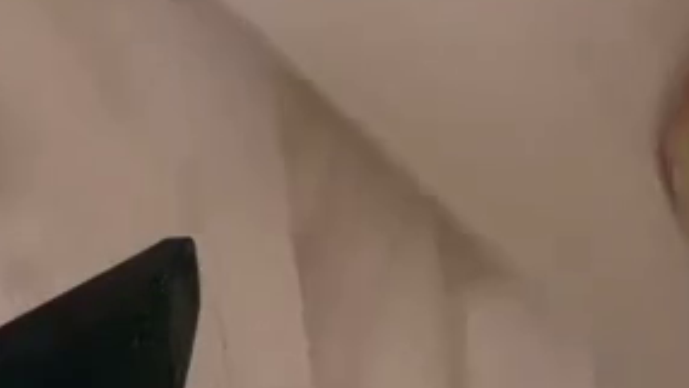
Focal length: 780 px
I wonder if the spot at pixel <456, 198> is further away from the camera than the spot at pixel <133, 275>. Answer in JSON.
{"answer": true}
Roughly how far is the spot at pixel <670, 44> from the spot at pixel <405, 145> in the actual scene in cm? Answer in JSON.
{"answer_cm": 7.1}
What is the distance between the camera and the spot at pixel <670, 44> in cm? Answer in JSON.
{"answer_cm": 18.8}
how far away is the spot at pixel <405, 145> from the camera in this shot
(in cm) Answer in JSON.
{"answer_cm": 19.1}
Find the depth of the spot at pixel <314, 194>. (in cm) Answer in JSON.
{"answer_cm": 24.2}
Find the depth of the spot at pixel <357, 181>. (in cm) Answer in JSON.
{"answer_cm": 24.2}
